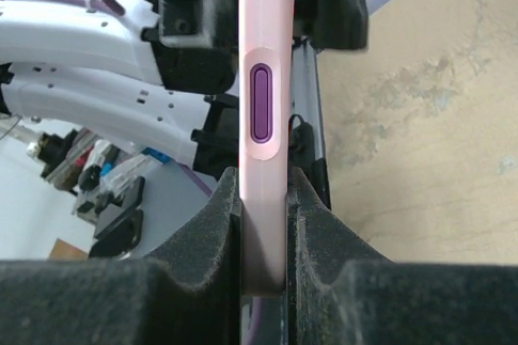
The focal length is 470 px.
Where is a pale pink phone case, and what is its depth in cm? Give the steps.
Pixel: (272, 93)
Opposite edges: (240, 79), (289, 79)
Apparent span = 289 − 240 = 49 px
Physical span ≈ 1.1 cm
Distance = focal length × physical span ÷ apparent span = 470 × 1.1 ÷ 49 = 10.6 cm
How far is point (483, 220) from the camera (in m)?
0.365
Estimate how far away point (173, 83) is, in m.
0.371
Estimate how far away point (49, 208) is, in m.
2.964
